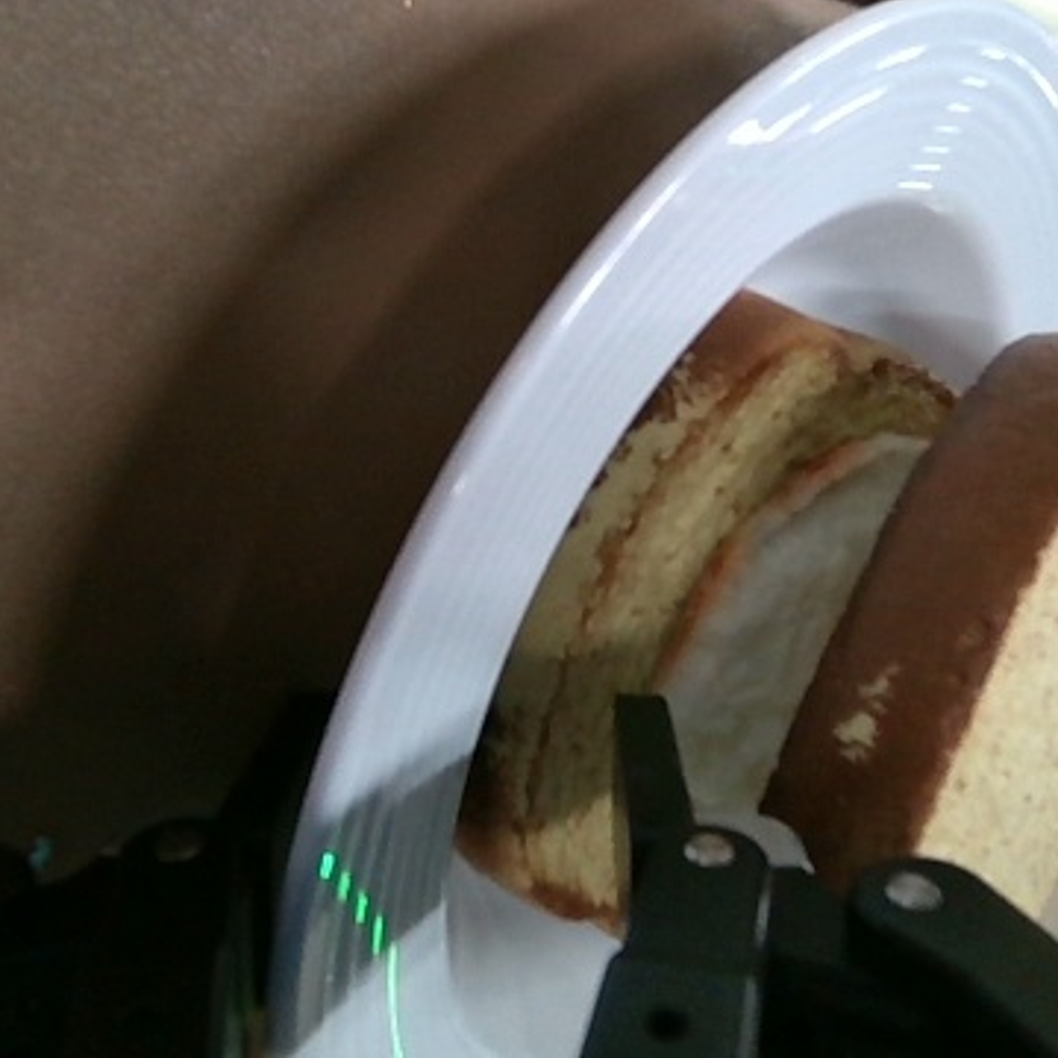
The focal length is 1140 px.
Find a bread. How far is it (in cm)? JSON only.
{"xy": [774, 389], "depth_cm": 16.8}
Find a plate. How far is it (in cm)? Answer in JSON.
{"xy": [897, 177], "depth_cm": 16.8}
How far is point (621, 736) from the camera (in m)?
0.148
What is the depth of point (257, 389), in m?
0.132
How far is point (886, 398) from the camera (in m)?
0.188
